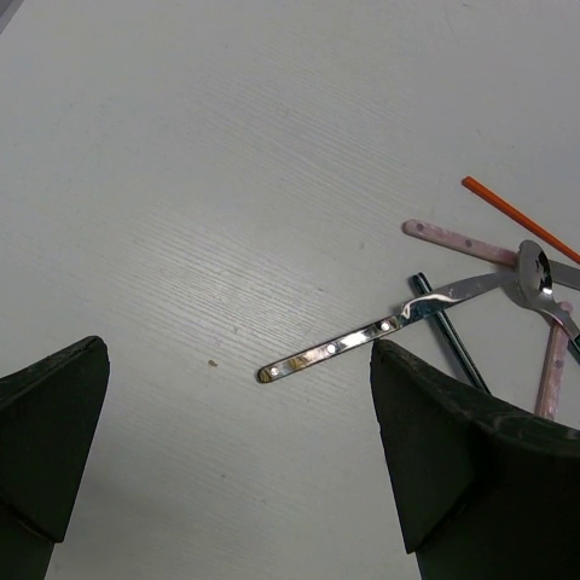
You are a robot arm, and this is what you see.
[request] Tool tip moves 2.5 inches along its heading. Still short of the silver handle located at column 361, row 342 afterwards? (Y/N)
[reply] Y.
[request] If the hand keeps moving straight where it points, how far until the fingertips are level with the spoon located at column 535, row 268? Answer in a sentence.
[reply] Looking down the gripper's axis, the fingertips are behind the spoon located at column 535, row 268 by 7.1 inches.
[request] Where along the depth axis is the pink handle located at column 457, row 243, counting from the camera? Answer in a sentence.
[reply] The camera is separated from the pink handle located at column 457, row 243 by 15.7 inches.
